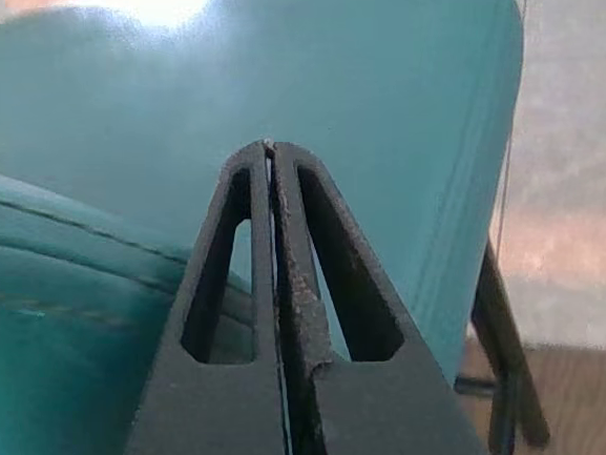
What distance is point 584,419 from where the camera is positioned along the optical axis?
82.9 cm

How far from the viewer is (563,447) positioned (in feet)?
2.672

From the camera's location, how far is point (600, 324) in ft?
2.977

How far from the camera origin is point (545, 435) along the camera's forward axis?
2.666ft

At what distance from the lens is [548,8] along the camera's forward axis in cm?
140.4
